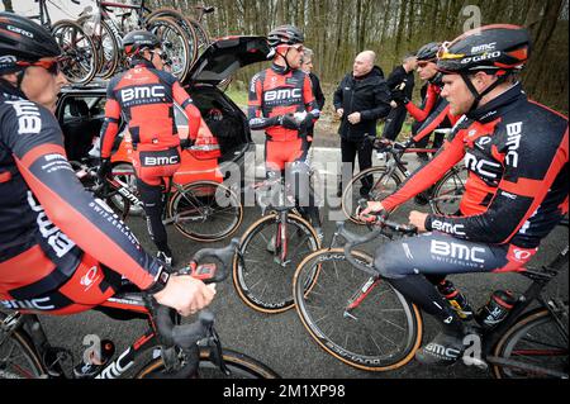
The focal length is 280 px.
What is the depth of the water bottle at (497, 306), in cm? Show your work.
Endpoints: (509, 291), (484, 326)
True size ≈ 31.8 cm
Size in pixels = √((509 - 484)² + (326 - 291)²) = 43 px
Distance = focal length · true size / size in pixels = 280 · 31.8 / 43 = 207.1 cm
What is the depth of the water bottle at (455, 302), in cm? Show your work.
Endpoints: (441, 281), (471, 319)
True size ≈ 39.0 cm
Size in pixels = √((471 - 441)² + (319 - 281)²) = 48 px
Distance = focal length · true size / size in pixels = 280 · 39.0 / 48 = 227.5 cm
